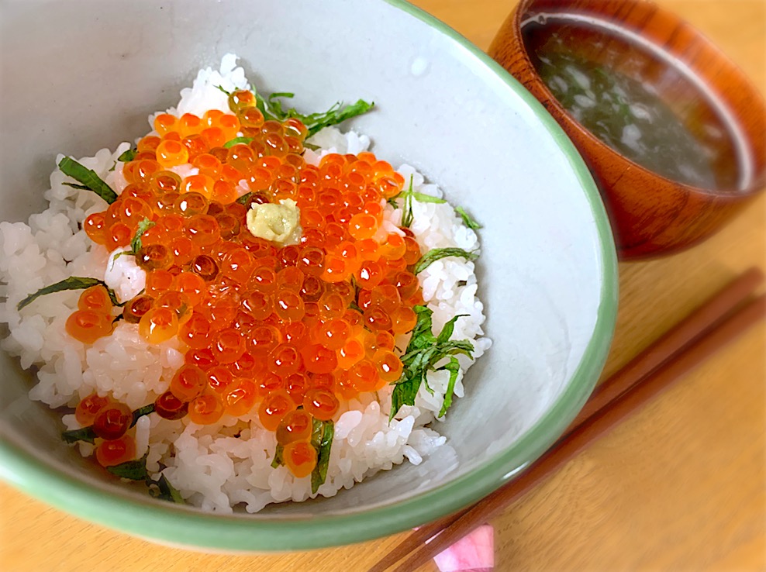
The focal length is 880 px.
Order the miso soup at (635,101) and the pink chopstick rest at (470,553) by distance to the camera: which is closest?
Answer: pink chopstick rest
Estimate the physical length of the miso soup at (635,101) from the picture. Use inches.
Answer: 3.8
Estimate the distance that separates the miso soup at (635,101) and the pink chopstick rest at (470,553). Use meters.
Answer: 0.174
